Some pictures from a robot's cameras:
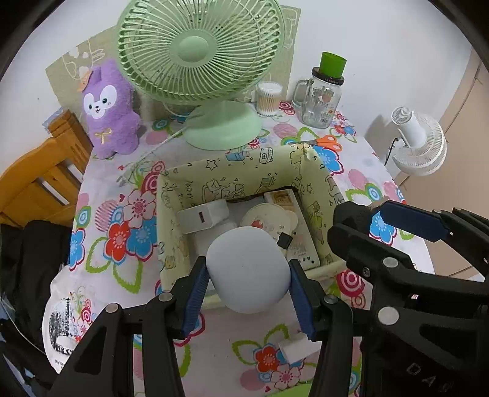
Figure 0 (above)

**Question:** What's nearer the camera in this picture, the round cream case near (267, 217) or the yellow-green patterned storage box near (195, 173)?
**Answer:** The yellow-green patterned storage box

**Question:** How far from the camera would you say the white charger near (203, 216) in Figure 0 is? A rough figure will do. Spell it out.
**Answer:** Twenty-one centimetres

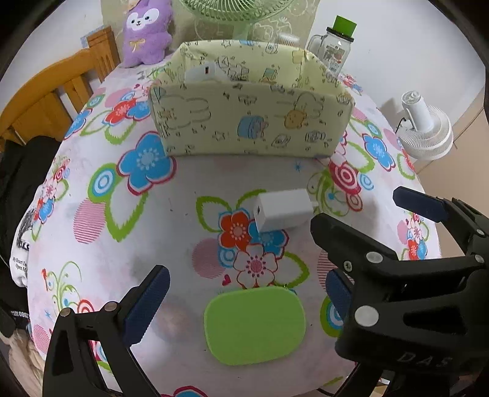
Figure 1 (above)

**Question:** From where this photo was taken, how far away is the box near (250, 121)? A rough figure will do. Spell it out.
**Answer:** Sixteen centimetres

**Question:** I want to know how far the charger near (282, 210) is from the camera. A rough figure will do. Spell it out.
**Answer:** Sixteen centimetres

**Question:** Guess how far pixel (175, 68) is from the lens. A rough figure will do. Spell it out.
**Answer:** Fifteen centimetres

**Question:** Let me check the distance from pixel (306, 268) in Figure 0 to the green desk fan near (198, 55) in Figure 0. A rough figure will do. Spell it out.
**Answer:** Twenty-nine centimetres

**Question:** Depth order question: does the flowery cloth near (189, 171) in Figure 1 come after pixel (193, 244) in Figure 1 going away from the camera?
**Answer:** Yes

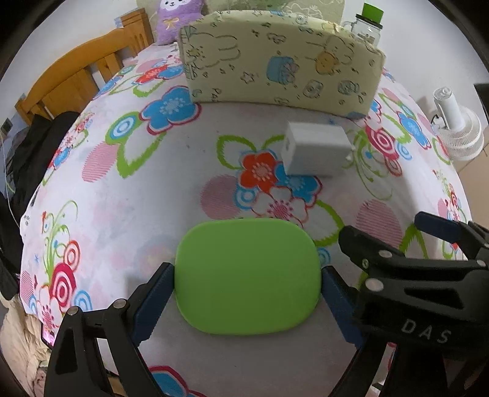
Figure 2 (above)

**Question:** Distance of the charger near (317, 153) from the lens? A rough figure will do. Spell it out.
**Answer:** Twelve centimetres

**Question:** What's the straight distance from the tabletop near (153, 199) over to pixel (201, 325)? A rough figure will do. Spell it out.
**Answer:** Ten centimetres

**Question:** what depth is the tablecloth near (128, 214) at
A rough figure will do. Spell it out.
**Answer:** Thirteen centimetres

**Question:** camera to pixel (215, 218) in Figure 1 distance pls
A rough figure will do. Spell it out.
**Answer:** Eighteen centimetres

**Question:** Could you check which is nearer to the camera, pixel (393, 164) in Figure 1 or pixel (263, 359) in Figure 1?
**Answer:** Pixel (263, 359) in Figure 1

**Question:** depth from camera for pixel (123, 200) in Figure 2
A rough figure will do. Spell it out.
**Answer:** Fourteen centimetres

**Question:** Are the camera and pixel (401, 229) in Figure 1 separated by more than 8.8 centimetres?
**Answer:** Yes

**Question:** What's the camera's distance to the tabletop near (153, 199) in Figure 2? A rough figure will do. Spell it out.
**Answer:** Fourteen centimetres

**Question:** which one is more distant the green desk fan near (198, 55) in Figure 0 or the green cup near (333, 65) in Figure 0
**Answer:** The green cup

